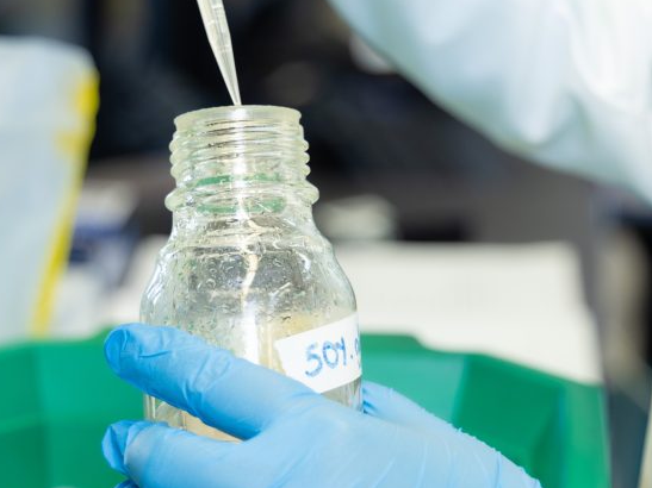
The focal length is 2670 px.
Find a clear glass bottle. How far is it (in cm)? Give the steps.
Location: (254, 256)
Endpoints: (215, 110), (329, 399)
Size in pixels = √((329 - 215)² + (399 - 110)²) = 311 px
Real size ≈ 9.9 cm
Depth = focal length · real size / size in pixels = 2670 · 9.9 / 311 = 85.0 cm
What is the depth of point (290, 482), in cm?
79.3
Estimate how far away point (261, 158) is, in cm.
84.7
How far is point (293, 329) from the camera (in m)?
0.844
